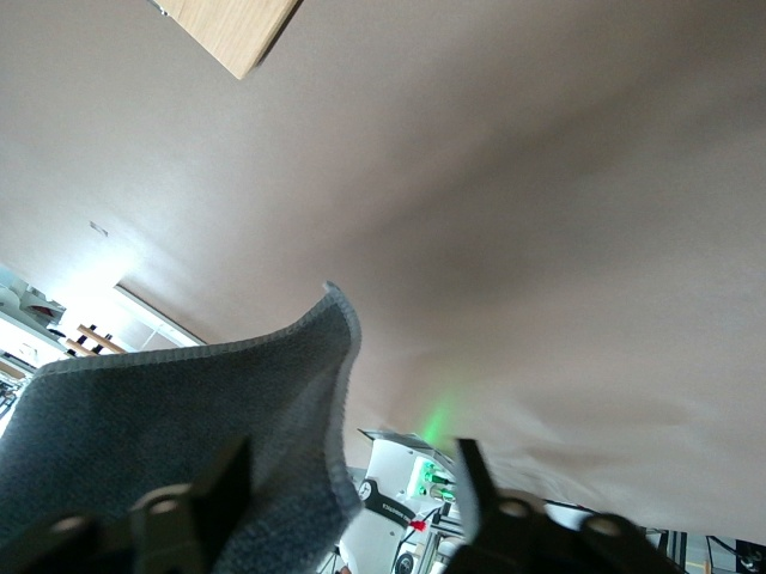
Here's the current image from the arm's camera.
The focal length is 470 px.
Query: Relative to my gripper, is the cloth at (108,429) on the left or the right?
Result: left
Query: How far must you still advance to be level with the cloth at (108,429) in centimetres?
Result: 1.8 cm
